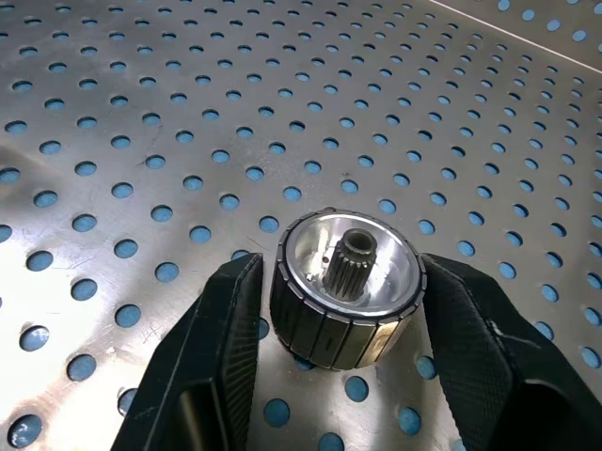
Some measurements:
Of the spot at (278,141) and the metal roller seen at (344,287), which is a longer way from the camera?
Checking the spot at (278,141) against the metal roller seen at (344,287), the farther from the camera turns out to be the spot at (278,141).

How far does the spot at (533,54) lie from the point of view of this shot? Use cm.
The distance between the lens and the spot at (533,54) is 22.0cm.

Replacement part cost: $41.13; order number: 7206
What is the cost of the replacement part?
The replacement part costs $41.13.

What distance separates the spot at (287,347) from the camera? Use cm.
The spot at (287,347) is at a depth of 10.0cm.

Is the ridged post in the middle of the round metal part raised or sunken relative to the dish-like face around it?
Raised

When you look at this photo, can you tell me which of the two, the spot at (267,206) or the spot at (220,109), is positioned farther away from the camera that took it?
Between the spot at (220,109) and the spot at (267,206), the one that lies farther from the camera is the spot at (220,109).

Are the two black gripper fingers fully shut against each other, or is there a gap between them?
Open, with a gap

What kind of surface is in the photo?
It is a shiny metal sheet perforated with rows of round holes.

